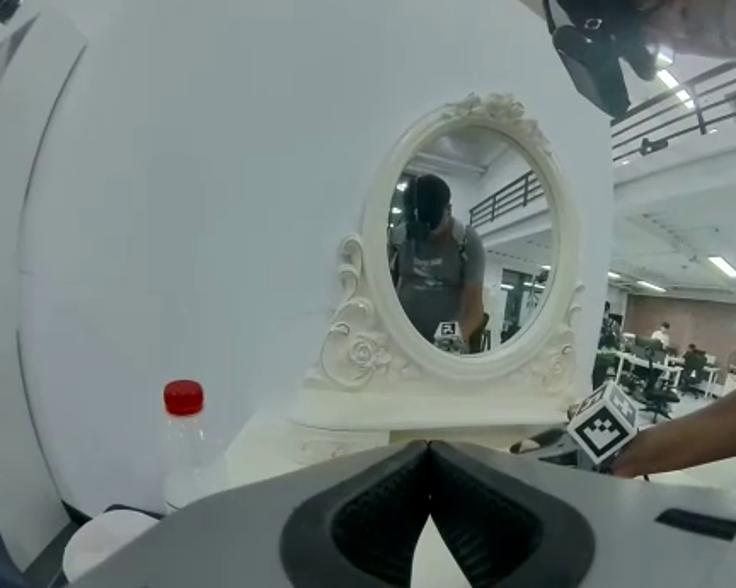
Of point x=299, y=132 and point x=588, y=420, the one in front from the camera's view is point x=588, y=420.
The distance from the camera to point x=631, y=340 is 302.0 cm.
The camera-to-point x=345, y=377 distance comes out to 53.6 cm.
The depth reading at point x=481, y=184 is 57.4 cm.
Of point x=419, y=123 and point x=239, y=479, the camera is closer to point x=239, y=479.
